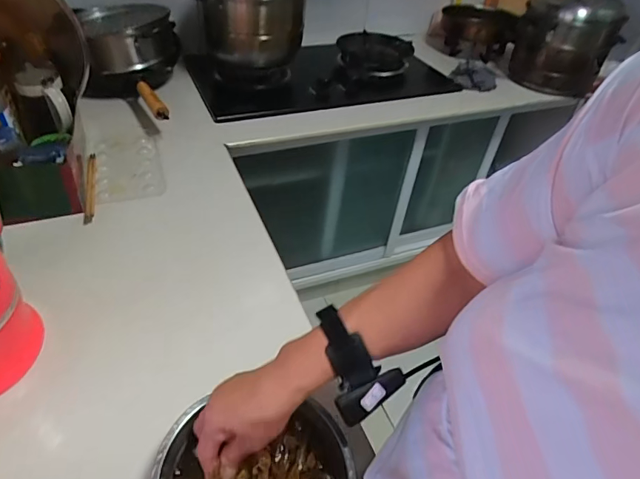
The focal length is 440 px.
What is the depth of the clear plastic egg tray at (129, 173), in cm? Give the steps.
Edges: (95, 173), (162, 165)
Actual size ~ 13.6 cm
Size in the image = sqrt((162 - 95)**2 + (173 - 165)**2) = 67 px
Depth = focal length * actual size / size in the image = 440 * 13.6 / 67 = 89.3 cm
